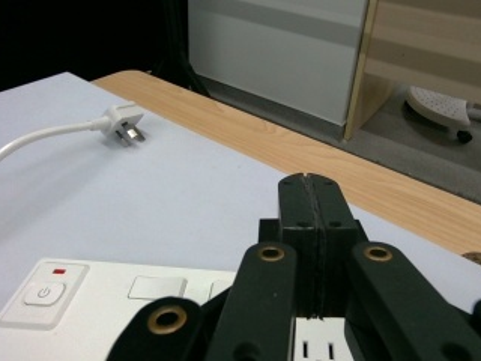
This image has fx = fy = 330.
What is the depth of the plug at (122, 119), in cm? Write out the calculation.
Physical span ≈ 4.0 cm
Edges: (122, 106), (124, 145)
Span in the image = √((124 − 122)² + (145 − 106)²) = 39 px
Distance = focal length × physical span ÷ span in the image = 330 × 4.0 ÷ 39 = 33.8 cm
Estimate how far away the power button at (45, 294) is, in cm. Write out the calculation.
Physical span ≈ 1.8 cm
Edges: (26, 294), (60, 294)
Span in the image = 60 − 26 = 34 px
Distance = focal length × physical span ÷ span in the image = 330 × 1.8 ÷ 34 = 17.5 cm
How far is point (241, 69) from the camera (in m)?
1.59
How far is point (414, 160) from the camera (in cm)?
141.3
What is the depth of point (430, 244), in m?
0.24
